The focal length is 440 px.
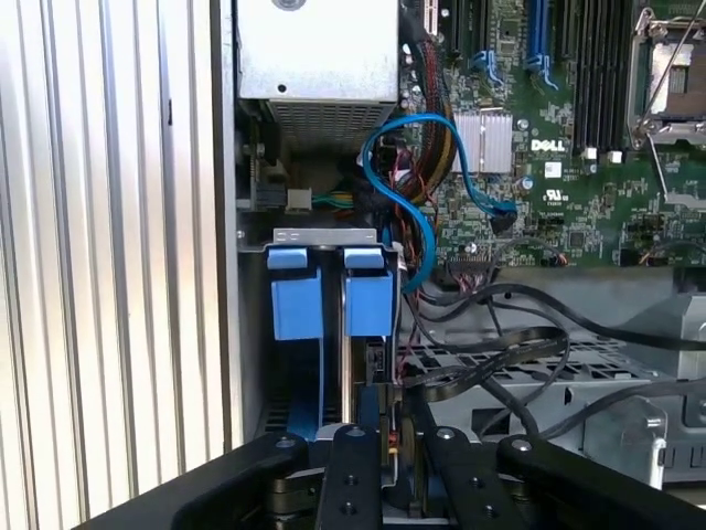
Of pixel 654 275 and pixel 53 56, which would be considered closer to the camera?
pixel 53 56

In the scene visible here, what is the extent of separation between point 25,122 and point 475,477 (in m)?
0.361

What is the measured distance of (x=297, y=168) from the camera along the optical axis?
30.6 cm

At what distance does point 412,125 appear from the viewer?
12.05 inches

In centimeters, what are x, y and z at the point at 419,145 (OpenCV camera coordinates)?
(4.6, -8.5, 29.6)

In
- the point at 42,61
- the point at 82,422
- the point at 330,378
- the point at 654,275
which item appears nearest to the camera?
the point at 330,378

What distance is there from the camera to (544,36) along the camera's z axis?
0.999 ft

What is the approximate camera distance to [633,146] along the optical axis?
33.0 cm

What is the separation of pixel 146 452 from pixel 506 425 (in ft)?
0.880

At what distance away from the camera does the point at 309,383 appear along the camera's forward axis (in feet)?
0.961

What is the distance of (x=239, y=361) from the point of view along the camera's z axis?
0.581 ft

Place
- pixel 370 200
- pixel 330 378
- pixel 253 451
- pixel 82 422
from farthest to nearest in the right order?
pixel 82 422 > pixel 370 200 > pixel 330 378 > pixel 253 451

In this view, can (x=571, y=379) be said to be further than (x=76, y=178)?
No

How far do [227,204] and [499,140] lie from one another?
22.5cm

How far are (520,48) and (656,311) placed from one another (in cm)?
20.6

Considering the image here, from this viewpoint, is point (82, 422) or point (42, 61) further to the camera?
point (82, 422)

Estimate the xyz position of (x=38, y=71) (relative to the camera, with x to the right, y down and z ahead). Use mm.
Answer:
(-218, -138, 300)

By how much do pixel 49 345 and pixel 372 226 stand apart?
0.256m

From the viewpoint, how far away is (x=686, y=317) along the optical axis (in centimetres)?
26.6

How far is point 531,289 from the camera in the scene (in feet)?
1.137

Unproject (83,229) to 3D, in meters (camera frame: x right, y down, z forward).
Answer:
(-0.194, -0.030, 0.313)

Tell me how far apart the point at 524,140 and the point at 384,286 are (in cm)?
20.3

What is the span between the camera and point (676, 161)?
33.6cm
